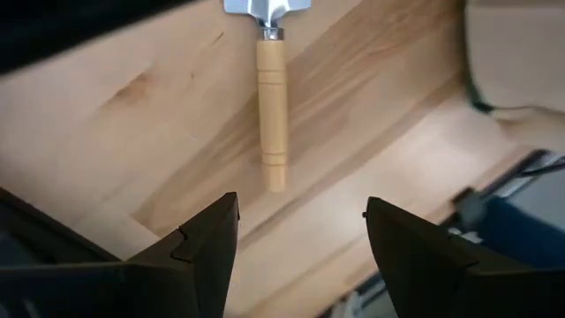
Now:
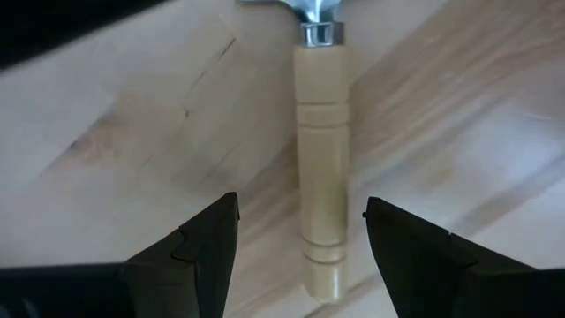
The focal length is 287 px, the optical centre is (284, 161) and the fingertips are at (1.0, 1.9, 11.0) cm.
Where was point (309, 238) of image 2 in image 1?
[265, 154]
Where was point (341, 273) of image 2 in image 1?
[286, 172]
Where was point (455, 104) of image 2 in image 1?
[347, 79]
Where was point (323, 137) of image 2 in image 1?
[275, 90]
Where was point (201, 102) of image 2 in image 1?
[201, 69]
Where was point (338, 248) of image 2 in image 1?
[284, 156]
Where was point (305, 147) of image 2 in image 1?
[263, 97]
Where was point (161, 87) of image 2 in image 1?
[178, 58]
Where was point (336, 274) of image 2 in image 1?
[283, 172]
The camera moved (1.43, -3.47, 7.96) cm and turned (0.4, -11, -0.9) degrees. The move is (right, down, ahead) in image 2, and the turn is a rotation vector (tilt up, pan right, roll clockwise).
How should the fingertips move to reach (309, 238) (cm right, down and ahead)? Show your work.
Match in image 1: (265, 154)
Lens distortion: small
Without the rotation = (265, 154) rotated by (-0.4, 11, 0.9) degrees = (320, 156)
Shift in y = 156 - 238 = -82 px
Pixels from centre = 156 - 161 = -5 px
Depth = (focal length * move down - pixels from centre * move ahead) / shift = (287 * (-3.47) - (-5) * 7.96) / (-82) = (-995.89 - (-39.8)) / (-82) = -956.09 / (-82) = 11.7 cm
Right of the camera = (x - centre x) * depth / focal length = (309 - 284) * 11.7 / 287 = 1.0 cm
Down from the camera = (y - centre y) * depth / focal length = (238 - 161) * 11.7 / 287 = 3.1 cm
From the fingertips = (right, down, depth) - fingertips = (1.0, 3.1, 11.7) - (1.0, 1.9, 11.0) = (0.0, 1.2, 0.7) cm
Between the fingers? maybe
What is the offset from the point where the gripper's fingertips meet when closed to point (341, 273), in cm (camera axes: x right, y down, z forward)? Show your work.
Match in image 1: (286, 172)
Lens distortion: small
Without the rotation = (286, 172) rotated by (-0.4, 11, 0.9) degrees = (342, 175)
Shift in y = 175 - 273 = -98 px
Pixels from centre = 175 - 161 = 14 px
Depth = (focal length * move down - pixels from centre * move ahead) / shift = (287 * (-3.47) - 14 * 7.96) / (-98) = (-995.89 - 111.44) / (-98) = -1107.33 / (-98) = 11.3 cm
Right of the camera = (x - centre x) * depth / focal length = (341 - 284) * 11.3 / 287 = 2.2 cm
Down from the camera = (y - centre y) * depth / focal length = (273 - 161) * 11.3 / 287 = 4.4 cm
From the fingertips = (right, down, depth) - fingertips = (2.2, 4.4, 11.3) - (1.0, 1.9, 11.0) = (1.2, 2.5, 0.3) cm
Between the fingers? no
